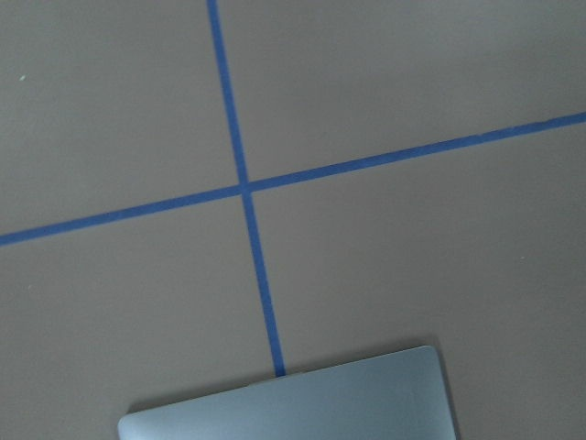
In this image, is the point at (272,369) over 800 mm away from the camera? no
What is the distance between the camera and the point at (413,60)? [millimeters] 421 mm from the camera.
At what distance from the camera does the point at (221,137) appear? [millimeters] Roughly 416 mm from the viewpoint.
